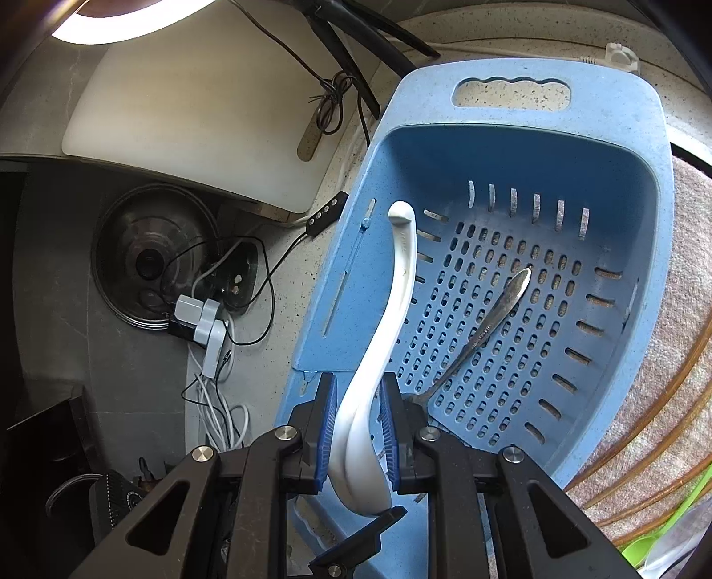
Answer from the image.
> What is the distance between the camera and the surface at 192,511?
42 mm
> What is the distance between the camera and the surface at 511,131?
98 mm
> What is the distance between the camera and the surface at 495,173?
146 mm
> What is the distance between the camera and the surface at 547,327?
141 mm
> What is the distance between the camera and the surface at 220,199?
473 mm
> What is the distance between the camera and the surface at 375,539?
101 mm
